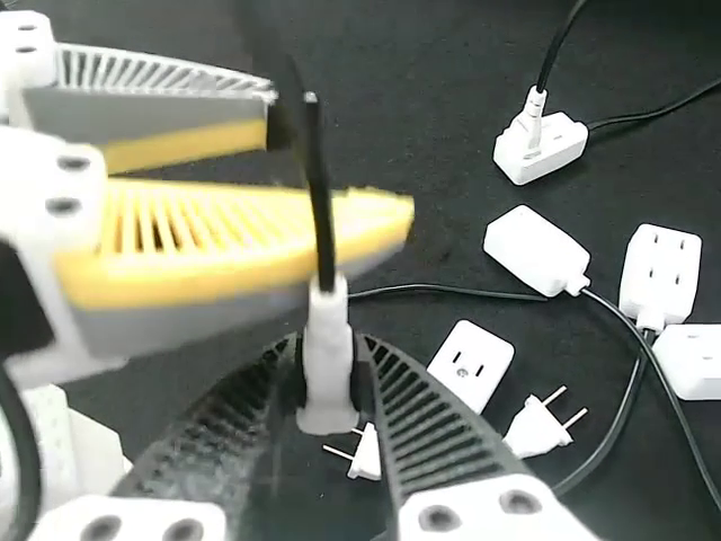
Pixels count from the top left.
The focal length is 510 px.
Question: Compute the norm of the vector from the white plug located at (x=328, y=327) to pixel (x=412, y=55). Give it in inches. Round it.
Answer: approx. 13 in

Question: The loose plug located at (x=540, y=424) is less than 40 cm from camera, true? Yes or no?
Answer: yes

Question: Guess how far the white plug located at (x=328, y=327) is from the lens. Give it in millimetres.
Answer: approx. 98 mm

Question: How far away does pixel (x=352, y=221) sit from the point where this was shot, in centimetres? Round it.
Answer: approx. 10 cm

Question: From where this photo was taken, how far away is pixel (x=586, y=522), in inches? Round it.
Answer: approx. 8 in

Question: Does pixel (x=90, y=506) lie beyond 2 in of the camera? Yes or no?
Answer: yes

